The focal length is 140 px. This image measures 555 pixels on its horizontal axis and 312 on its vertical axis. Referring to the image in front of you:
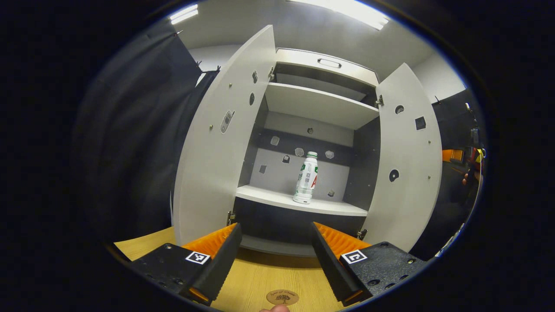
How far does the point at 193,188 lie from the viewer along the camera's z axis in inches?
7.27

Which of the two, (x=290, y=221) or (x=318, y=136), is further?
(x=318, y=136)

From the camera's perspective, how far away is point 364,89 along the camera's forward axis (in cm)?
50.2

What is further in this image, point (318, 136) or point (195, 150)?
point (318, 136)

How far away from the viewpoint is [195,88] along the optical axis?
0.939m

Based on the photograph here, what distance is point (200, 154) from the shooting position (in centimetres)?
19.2

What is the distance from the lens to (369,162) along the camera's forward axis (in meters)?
0.487

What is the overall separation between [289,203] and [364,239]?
316 mm

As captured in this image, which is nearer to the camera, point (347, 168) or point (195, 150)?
point (195, 150)

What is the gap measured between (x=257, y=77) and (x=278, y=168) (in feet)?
1.571

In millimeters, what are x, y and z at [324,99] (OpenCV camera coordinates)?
(193, -267, 490)

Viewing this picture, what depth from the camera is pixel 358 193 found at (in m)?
0.511

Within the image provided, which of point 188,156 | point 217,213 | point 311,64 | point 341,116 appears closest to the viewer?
point 188,156

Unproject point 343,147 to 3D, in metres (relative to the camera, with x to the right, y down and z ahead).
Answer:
(0.362, -0.069, 0.692)

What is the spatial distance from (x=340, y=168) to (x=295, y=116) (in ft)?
1.305

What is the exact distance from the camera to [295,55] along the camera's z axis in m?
0.486

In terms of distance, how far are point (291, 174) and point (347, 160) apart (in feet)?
1.036

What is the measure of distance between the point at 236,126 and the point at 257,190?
34.7 cm

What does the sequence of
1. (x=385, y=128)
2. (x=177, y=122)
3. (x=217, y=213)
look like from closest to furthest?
1. (x=217, y=213)
2. (x=385, y=128)
3. (x=177, y=122)

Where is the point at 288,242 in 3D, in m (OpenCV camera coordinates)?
(0.048, 0.373, 0.449)

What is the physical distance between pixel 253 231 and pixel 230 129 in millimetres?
461

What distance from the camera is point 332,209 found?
0.418 m

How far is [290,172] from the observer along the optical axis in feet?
2.235
